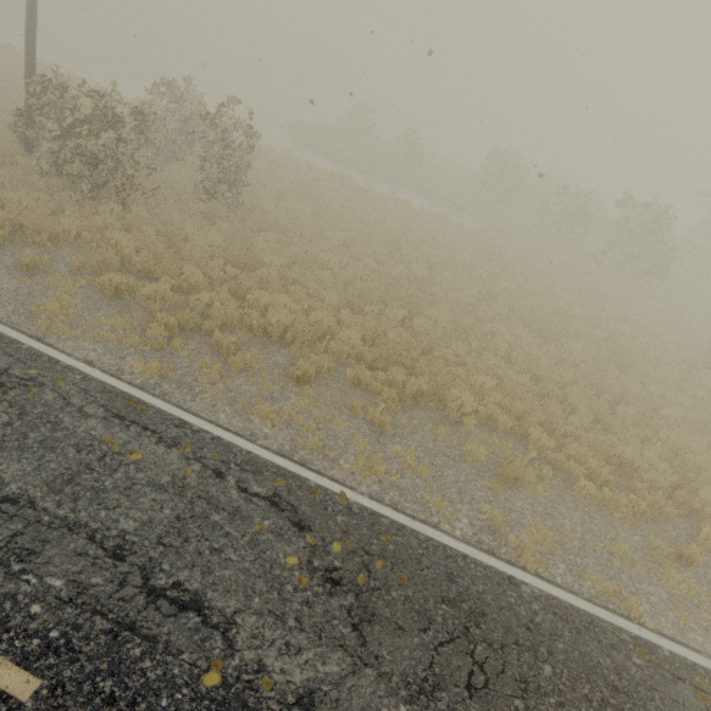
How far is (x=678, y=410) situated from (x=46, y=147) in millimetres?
17914

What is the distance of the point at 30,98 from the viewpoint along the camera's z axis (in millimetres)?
13146

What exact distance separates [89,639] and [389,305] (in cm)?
985

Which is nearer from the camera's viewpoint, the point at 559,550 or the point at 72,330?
the point at 559,550

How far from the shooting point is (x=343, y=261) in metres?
14.3

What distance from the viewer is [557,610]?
5.79 meters

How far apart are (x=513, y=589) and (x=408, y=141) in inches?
1265

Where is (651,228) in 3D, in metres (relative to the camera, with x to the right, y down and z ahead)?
(13.64, -5.80, 22.71)

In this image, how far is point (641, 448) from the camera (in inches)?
420

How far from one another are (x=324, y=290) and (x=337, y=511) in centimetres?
756

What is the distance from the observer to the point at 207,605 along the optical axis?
443 cm

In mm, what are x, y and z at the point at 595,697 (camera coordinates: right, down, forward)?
(2611, 3750, 4916)

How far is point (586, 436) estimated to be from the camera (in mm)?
10026

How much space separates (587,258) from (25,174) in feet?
77.5

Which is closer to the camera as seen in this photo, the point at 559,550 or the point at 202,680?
the point at 202,680

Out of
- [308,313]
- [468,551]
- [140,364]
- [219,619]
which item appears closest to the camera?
[219,619]

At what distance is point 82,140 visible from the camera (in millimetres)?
12365

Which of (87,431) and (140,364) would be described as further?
(140,364)

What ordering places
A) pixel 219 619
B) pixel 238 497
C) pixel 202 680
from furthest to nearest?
pixel 238 497, pixel 219 619, pixel 202 680

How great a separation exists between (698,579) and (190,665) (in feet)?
25.4

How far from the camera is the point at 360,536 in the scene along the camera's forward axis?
5.81m
